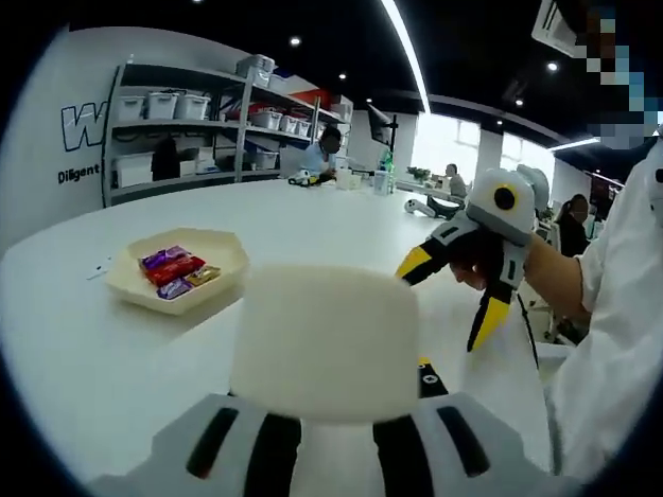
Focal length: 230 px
<question>In terms of distance to the camera, which is greater: the table at 332,220 or the surface at 297,88?</question>
<answer>the surface at 297,88</answer>
<question>I'd like the distance from the camera to the surface at 172,252. In mm, please.</question>
<answer>259 mm</answer>
<question>What's the additional depth of the surface at 337,246 compared with the surface at 327,349 in mm?</question>
<answer>362 mm</answer>
